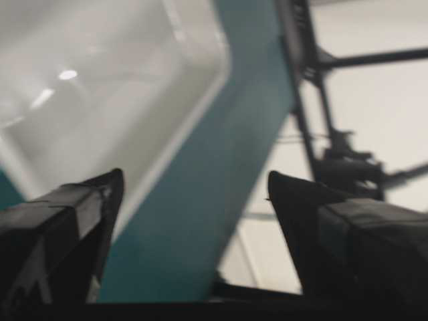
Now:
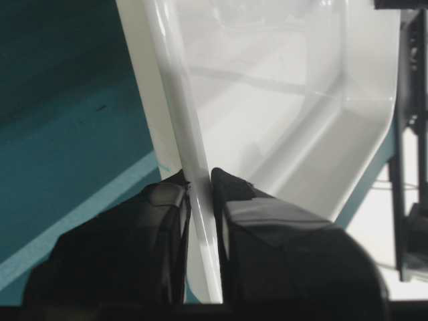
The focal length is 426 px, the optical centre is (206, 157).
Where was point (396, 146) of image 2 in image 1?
[297, 98]
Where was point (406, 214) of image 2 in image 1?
[319, 158]
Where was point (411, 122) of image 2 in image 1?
[309, 75]
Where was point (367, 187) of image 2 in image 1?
[275, 137]
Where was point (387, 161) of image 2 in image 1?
[291, 113]
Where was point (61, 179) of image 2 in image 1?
out of view
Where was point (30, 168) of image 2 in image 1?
out of view
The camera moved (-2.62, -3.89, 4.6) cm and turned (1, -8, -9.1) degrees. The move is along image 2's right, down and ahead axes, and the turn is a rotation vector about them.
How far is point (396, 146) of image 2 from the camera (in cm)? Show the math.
Match in image 1: (297, 98)
Lens distortion: small
Corrected for the turn = (297, 98) rotated by (-1, 8, 9.1) degrees = (369, 124)
Shift in x = 369 - 396 = -27 px
Pixels from centre = 369 - 206 = 163 px
Depth = (focal length × move right - pixels from centre × move ahead) / shift = (426 × (-2.62) - 163 × 4.6) / (-27) = (-1116.12 - 749.8) / (-27) = -1865.92 / (-27) = 69.1 cm
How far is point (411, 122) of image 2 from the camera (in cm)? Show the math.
Match in image 1: (309, 75)
Lens distortion: small
Corrected for the turn = (309, 75) rotated by (-1, 8, 9.1) degrees = (386, 102)
Shift in x = 386 - 411 = -25 px
Pixels from centre = 386 - 206 = 180 px
Depth = (focal length × move right - pixels from centre × move ahead) / shift = (426 × (-2.62) - 180 × 4.6) / (-25) = (-1116.12 - 828) / (-25) = -1944.12 / (-25) = 77.8 cm
